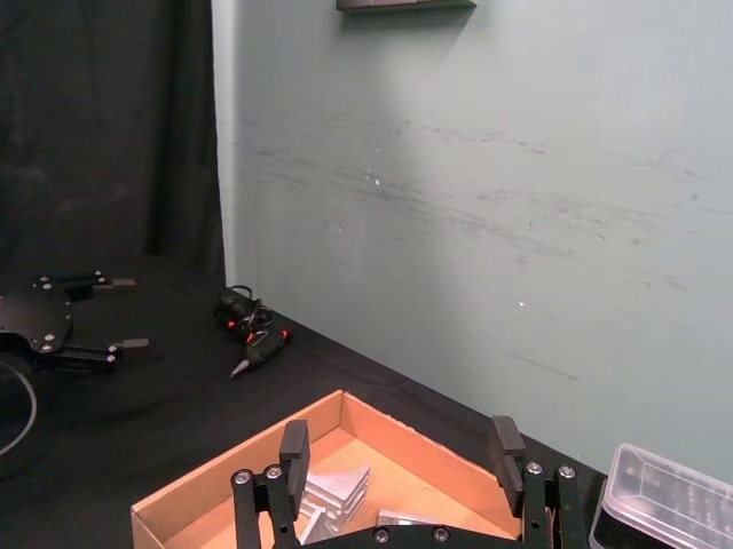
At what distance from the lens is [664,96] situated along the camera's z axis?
21.63 inches

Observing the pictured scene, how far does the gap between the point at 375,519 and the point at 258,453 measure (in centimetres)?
10.4

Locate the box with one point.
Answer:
(228,469)

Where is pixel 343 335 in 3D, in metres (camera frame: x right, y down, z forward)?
(-0.049, 0.131, 0.983)

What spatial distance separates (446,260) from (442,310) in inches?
3.64

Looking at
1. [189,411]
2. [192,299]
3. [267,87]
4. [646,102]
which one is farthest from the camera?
[267,87]

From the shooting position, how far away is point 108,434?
391 mm

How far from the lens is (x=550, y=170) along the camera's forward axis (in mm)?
651

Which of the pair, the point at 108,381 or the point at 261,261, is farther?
the point at 261,261

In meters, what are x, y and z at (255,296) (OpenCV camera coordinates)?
(-0.280, 0.054, 1.153)

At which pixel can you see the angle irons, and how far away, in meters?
(338, 492), 0.317 meters

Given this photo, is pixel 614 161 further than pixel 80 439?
Yes

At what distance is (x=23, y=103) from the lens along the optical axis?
2.354 feet

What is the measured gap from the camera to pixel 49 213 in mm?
776

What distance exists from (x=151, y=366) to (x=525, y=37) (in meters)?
0.656

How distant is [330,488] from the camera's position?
12.57 inches

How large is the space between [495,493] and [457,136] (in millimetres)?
555

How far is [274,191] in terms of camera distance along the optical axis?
40.81 inches

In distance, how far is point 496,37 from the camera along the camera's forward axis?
2.177ft
